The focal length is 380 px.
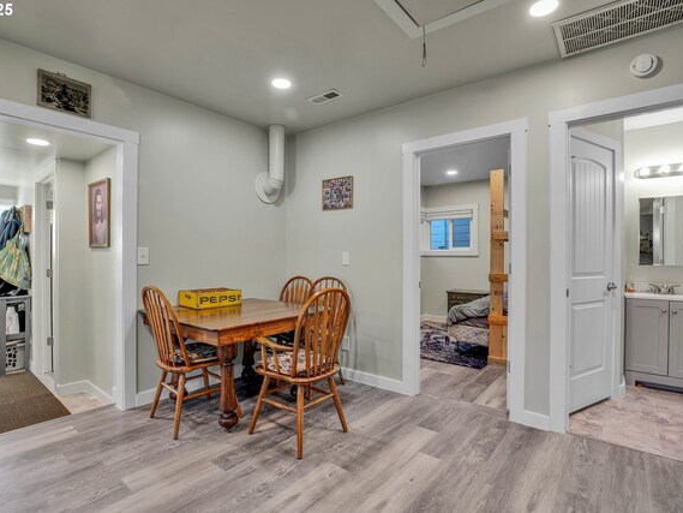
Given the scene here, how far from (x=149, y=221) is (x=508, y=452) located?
2.89 metres

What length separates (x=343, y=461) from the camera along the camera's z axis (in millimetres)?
2088

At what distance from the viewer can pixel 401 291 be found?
3.16m

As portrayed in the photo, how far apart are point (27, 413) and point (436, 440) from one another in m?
2.94

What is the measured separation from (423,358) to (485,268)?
2.59m

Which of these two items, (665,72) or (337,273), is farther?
(337,273)

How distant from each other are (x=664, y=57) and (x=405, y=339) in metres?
2.40

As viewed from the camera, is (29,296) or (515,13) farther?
(29,296)

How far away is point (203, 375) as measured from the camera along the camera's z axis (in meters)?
2.82

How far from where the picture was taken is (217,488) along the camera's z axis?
6.09 ft

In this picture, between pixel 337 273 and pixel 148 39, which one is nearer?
pixel 148 39

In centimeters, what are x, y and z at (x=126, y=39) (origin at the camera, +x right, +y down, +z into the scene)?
(-125, -126, 221)

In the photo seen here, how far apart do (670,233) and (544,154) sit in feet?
6.80

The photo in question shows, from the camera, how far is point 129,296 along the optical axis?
2.77 metres

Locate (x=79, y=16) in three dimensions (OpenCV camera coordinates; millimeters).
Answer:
(-1372, -1259, 1998)

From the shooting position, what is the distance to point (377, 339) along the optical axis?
3.31m

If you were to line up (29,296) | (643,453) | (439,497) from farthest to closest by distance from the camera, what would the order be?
(29,296)
(643,453)
(439,497)

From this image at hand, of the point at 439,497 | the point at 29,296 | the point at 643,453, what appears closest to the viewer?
the point at 439,497

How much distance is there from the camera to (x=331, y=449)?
2.21m

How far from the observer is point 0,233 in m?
4.06

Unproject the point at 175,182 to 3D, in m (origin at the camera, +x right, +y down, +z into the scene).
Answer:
(-1.34, -0.60, 3.07)

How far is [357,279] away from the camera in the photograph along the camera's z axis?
345 cm

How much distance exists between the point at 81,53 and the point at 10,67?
1.26 ft
